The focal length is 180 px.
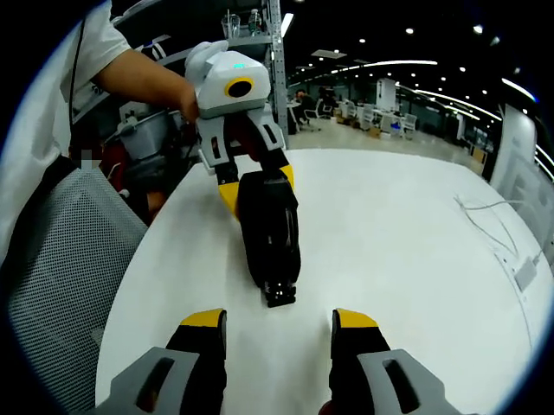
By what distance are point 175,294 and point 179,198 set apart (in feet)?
0.649

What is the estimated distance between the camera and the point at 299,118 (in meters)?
3.257

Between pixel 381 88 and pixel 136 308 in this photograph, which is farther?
pixel 381 88

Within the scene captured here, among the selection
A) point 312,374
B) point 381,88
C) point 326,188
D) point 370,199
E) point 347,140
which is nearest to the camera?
point 312,374

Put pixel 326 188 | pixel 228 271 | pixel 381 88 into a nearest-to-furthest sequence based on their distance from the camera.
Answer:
pixel 228 271 < pixel 326 188 < pixel 381 88

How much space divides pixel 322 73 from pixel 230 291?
17.986 feet

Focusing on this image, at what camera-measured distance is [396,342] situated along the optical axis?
10.2 cm

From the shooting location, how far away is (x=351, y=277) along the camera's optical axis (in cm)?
16.1

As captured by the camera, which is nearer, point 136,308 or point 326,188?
point 136,308

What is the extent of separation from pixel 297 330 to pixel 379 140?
12.236ft

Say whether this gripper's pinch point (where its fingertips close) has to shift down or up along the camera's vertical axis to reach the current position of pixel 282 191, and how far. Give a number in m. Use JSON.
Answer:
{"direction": "up", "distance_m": 0.082}

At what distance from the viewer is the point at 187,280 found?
0.162 meters

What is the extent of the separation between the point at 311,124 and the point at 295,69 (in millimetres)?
1891

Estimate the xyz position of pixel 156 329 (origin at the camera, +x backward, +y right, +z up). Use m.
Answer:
(-0.116, -0.110, -0.099)

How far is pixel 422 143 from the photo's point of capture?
2.933 meters

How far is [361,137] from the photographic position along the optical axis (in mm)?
2976

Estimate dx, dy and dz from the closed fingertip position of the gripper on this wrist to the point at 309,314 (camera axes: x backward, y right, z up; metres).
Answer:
(-0.009, 0.021, -0.015)

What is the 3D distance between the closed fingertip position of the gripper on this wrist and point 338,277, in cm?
6.4

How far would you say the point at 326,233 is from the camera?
208 mm

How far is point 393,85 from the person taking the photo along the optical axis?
2.965m

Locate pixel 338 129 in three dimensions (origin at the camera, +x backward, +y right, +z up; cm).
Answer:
(-339.5, 124.9, 192.4)

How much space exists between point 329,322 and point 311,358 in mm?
34

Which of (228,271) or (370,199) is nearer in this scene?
(228,271)

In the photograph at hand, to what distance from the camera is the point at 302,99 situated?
3183 mm

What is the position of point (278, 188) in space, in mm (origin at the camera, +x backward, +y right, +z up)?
(-131, 0, 23)

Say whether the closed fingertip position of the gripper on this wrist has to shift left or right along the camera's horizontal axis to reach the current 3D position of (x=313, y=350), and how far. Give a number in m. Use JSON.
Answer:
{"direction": "right", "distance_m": 0.022}

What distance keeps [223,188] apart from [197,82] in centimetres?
12.4
